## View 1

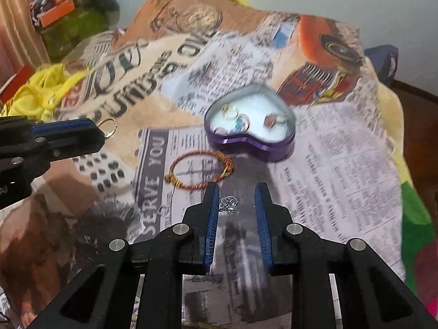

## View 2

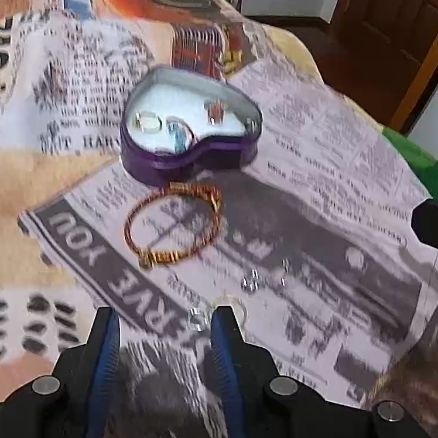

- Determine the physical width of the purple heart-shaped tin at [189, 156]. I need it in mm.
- About 98 mm
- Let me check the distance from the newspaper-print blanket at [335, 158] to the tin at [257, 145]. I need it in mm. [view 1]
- About 94 mm
